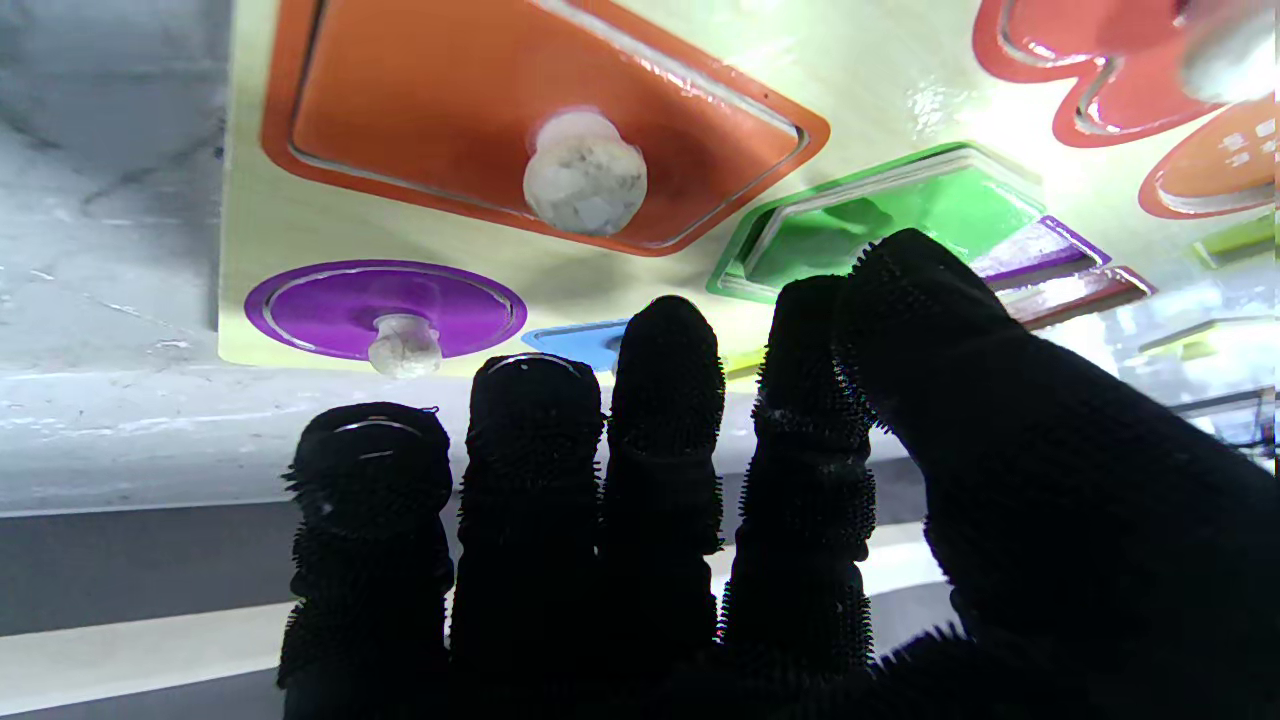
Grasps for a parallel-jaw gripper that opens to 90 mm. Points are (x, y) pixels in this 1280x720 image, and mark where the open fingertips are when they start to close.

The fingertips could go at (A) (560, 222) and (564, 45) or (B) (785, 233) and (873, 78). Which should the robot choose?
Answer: A

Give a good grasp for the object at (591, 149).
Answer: [[339, 0], [719, 227]]

